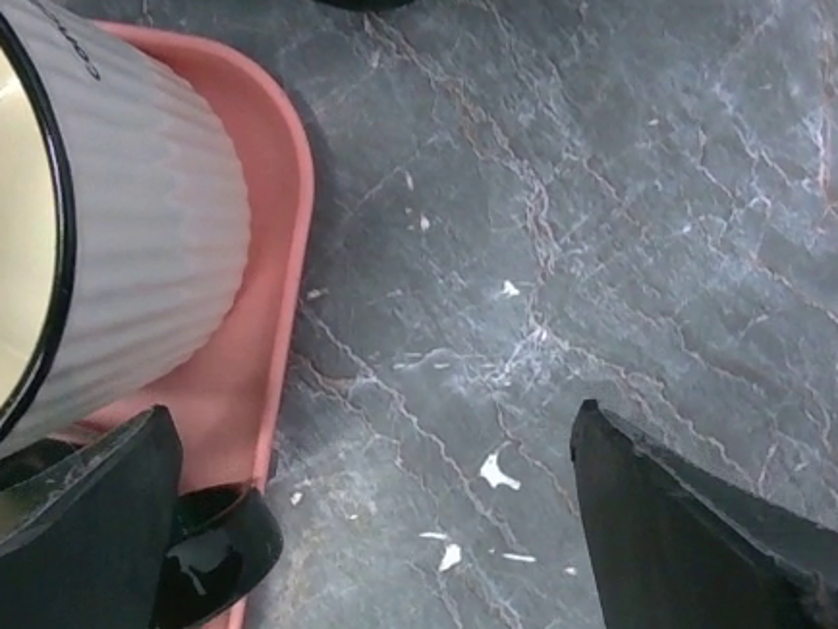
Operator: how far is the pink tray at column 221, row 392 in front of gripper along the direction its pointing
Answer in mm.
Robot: 40
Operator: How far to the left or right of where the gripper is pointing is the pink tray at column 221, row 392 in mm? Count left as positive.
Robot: 40
